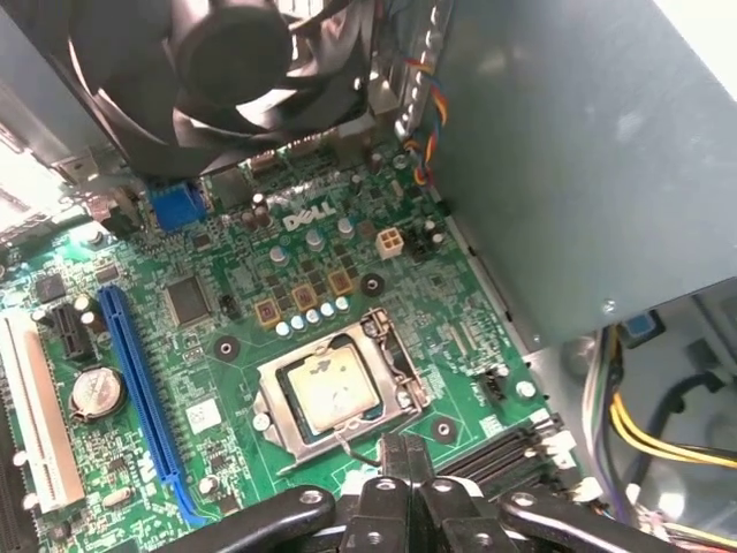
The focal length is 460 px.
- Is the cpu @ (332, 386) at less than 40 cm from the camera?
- Yes.
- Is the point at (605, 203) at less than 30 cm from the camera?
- Yes.
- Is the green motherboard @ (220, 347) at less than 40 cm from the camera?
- Yes.
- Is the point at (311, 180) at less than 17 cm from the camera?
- No.
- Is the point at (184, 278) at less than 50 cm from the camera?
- Yes.
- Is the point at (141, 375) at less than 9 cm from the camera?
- No.
